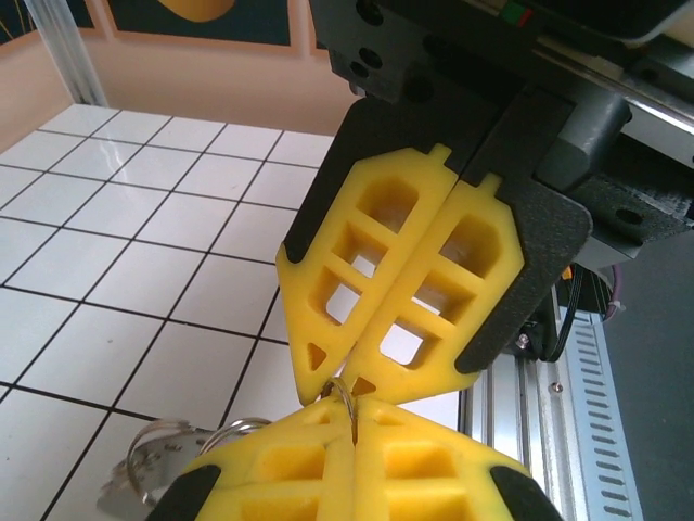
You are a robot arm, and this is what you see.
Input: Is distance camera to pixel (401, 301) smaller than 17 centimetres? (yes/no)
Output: yes
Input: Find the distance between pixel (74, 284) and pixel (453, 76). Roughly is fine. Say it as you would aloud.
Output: fifty centimetres
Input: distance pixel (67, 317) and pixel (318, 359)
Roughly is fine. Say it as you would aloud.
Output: forty-four centimetres
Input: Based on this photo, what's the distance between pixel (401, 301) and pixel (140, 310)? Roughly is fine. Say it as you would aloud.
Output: forty-two centimetres
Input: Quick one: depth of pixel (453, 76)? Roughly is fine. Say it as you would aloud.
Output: nine centimetres
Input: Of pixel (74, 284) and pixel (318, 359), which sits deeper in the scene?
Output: pixel (74, 284)
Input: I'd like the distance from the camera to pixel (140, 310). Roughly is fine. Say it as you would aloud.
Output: forty-five centimetres
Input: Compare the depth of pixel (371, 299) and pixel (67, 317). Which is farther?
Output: pixel (67, 317)
